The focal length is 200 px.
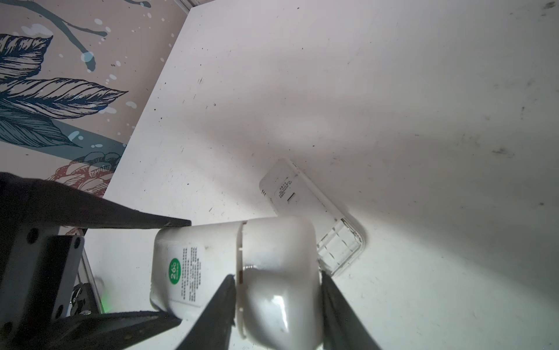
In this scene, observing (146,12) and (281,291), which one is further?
(146,12)

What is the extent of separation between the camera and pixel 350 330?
0.063 m

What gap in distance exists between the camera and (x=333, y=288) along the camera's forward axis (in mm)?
82

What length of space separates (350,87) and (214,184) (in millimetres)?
240

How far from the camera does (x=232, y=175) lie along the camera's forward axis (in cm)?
30.5

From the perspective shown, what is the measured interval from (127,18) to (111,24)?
1.75 inches

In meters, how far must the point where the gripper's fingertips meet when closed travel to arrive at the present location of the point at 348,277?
0.122

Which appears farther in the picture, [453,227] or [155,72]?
[155,72]

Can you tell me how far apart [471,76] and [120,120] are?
775 mm

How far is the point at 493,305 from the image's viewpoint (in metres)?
0.136

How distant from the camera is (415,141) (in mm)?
188

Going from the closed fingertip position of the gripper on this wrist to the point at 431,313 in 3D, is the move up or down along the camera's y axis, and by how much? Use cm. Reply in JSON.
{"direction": "down", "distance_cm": 5.1}

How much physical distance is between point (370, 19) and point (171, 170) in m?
0.410

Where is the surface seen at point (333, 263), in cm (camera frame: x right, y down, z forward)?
(5.2, 8.1, 18.7)

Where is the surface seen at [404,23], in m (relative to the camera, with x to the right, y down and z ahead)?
(0.145, -0.159, 0.224)

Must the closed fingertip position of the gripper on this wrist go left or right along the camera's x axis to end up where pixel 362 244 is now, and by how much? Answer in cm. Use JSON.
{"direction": "right", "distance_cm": 8.0}

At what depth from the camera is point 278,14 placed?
35.4cm

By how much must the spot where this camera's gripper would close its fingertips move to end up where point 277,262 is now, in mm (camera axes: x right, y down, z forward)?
(0, -13, -7)

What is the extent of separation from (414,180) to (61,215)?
252 mm

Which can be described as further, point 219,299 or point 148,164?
point 148,164

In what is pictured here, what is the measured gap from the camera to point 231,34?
0.423 meters

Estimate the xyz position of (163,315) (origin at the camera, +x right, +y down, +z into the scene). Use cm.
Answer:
(-7.6, 8.8, 12.8)

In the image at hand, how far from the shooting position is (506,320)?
5.17 inches

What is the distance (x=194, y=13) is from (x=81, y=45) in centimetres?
29.1

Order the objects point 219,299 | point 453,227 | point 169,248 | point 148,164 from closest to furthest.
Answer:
point 219,299 → point 169,248 → point 453,227 → point 148,164

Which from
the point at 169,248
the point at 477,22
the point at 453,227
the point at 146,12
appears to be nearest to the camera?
the point at 169,248

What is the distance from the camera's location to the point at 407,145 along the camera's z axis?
19.0 cm
